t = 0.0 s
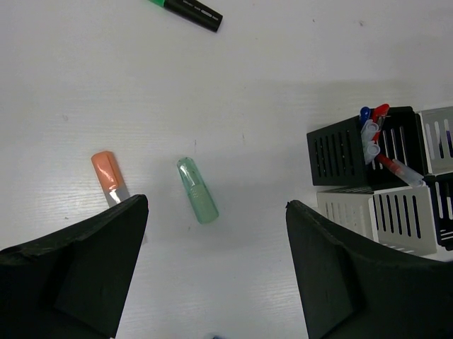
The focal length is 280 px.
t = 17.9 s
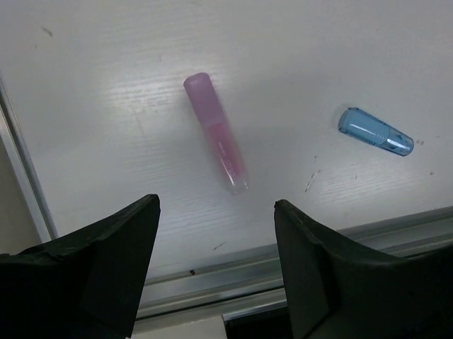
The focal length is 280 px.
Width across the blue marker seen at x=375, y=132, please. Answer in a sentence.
A gripper closing on the blue marker seen at x=375, y=132 needs an opening of about 2.5 centimeters.

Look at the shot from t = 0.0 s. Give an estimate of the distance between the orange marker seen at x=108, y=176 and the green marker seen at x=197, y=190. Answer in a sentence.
Between the orange marker seen at x=108, y=176 and the green marker seen at x=197, y=190, the distance is 10.3 centimeters.

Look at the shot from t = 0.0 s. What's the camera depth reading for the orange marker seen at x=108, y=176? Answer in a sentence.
The scene depth at the orange marker seen at x=108, y=176 is 31.3 centimeters.

